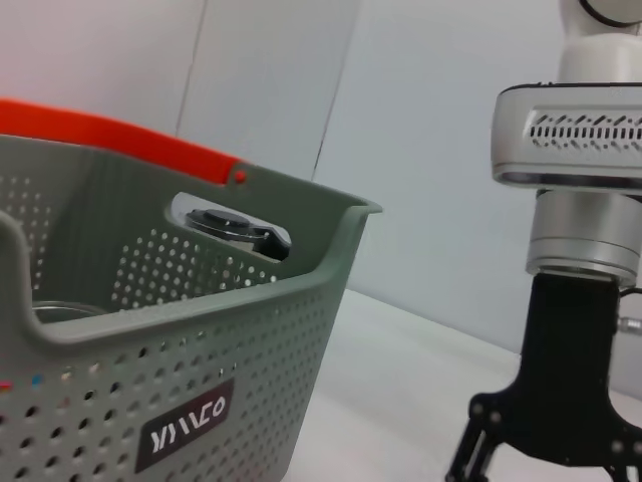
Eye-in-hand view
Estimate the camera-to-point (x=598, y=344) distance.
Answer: Approximately 318 mm.
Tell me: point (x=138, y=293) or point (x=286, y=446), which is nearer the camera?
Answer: Point (x=286, y=446).
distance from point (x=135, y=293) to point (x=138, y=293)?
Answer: Approximately 3 mm.
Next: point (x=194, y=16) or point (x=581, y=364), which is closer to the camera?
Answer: Point (x=581, y=364).
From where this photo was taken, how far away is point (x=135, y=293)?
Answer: Approximately 487 mm.
